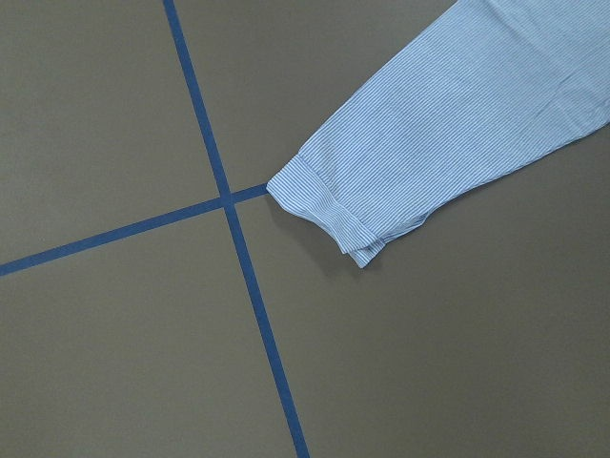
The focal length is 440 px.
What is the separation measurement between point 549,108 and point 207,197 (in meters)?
0.334

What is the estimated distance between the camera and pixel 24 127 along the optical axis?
0.415 meters

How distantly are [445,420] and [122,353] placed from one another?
11.32 inches

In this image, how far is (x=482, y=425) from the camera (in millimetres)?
383

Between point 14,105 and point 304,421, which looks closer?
point 304,421

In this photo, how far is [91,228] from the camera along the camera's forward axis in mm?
403

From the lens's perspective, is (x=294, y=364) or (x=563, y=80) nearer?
(x=294, y=364)

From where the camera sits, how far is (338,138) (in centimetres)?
41.3

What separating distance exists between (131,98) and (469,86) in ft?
1.055

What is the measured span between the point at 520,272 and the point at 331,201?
0.183 meters

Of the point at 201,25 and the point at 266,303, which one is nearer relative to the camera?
the point at 266,303

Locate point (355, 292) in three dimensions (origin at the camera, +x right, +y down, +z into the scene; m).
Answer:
(0.044, 0.055, 0.397)

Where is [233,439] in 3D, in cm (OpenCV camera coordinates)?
(-6.1, 17.8, 38.0)

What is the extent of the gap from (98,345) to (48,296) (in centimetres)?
6.4

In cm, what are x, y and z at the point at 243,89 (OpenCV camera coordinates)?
(-5.9, -13.5, 42.1)

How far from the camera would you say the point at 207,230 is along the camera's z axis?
404 mm

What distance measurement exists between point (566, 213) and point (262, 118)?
0.295 m

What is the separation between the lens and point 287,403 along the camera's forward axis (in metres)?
0.384

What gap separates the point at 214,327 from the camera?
0.393m

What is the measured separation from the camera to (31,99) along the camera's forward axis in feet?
1.373

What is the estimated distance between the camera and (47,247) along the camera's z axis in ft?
1.314
